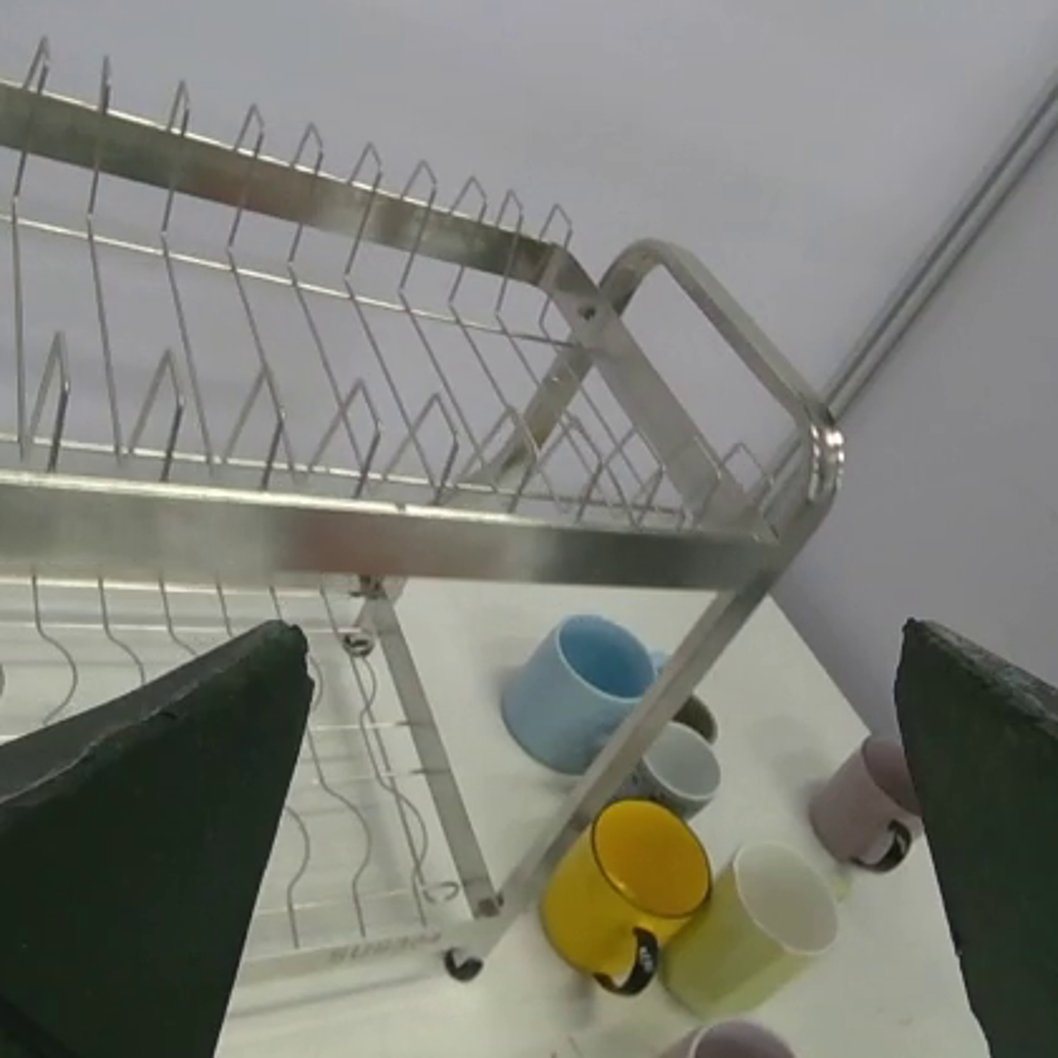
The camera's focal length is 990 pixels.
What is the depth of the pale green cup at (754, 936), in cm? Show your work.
Real size ≈ 12.6 cm
Opposite edges: (697, 1014), (810, 863)
Size in pixels = sqrt((810 - 697)^2 + (1014 - 863)^2) = 189 px
Depth = focal length * real size / size in pixels = 990 * 12.6 / 189 = 66.0 cm
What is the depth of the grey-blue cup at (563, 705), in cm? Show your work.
Real size ≈ 12.4 cm
Opposite edges: (526, 752), (624, 630)
Size in pixels = sqrt((624 - 526)^2 + (752 - 630)^2) = 156 px
Depth = focal length * real size / size in pixels = 990 * 12.4 / 156 = 78.7 cm
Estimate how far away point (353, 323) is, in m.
0.762
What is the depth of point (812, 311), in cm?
100.4
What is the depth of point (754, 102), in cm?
79.1
